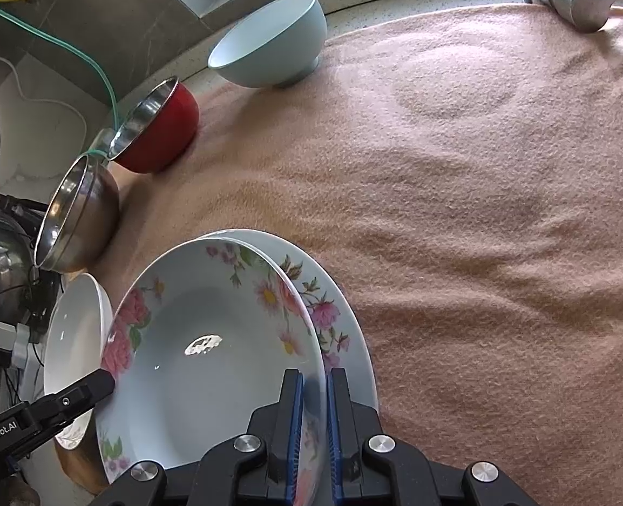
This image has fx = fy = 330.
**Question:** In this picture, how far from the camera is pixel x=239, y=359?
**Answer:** 0.167 meters.

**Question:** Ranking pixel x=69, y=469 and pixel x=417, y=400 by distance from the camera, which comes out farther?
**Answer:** Pixel x=69, y=469.

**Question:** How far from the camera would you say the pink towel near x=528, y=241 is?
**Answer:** 0.129 meters.

